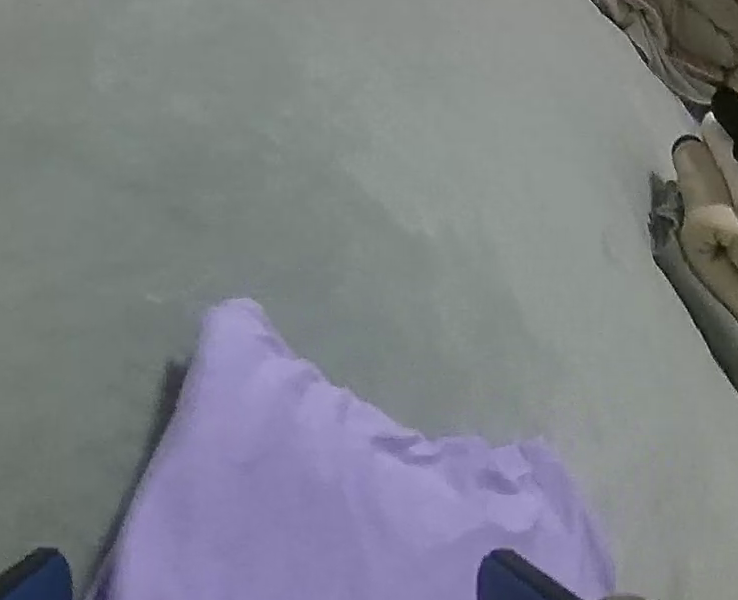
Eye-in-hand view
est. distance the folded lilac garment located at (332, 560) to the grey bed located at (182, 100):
15.3 centimeters
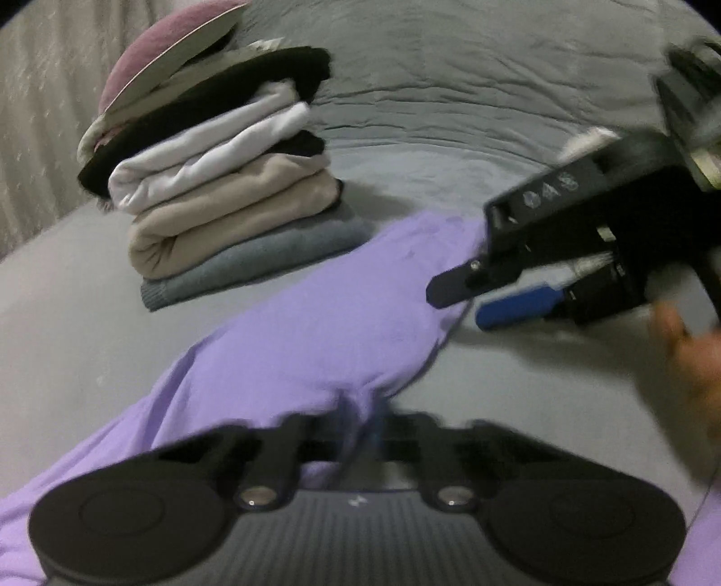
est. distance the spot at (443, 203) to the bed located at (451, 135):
21.1 centimeters
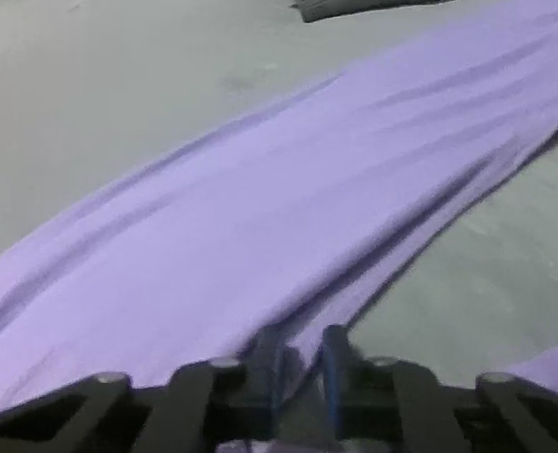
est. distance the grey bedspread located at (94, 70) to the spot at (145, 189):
20.8 centimeters
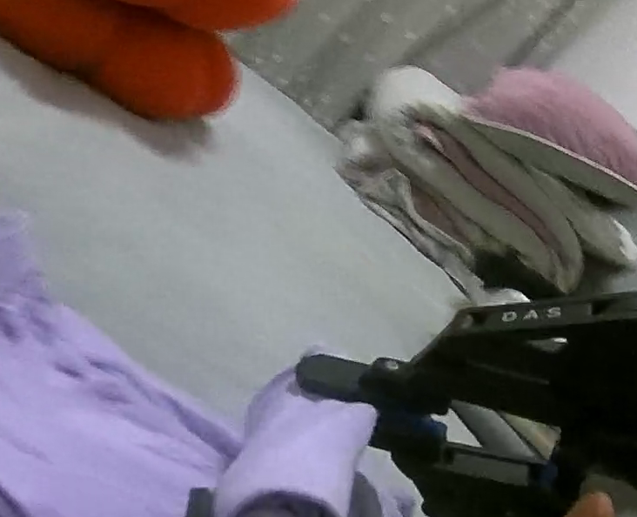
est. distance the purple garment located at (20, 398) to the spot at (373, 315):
46.1 centimeters
